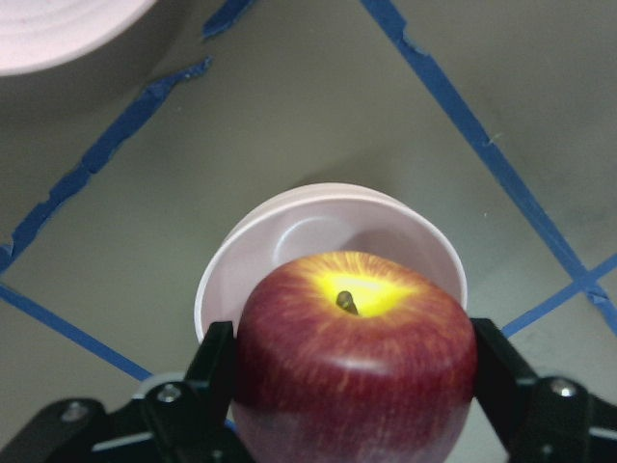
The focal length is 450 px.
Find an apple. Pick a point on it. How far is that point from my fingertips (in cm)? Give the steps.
Where the fingertips would meet: at (348, 339), depth ≈ 15.9 cm
Apple: at (357, 366), depth ≈ 11.3 cm
Ahead = object depth - fingertip depth = 11.3 - 15.9 = -4.6 cm
Right of the fingertips ≈ -0.1 cm
Down from the fingertips ≈ -0.5 cm
Distance = √(ahead² + right² + down²) = √((-4.6)² + (-0.1)² + (-0.5)²) = 4.6 cm
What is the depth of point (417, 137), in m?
0.218
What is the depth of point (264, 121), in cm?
20.9
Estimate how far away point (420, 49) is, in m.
0.199
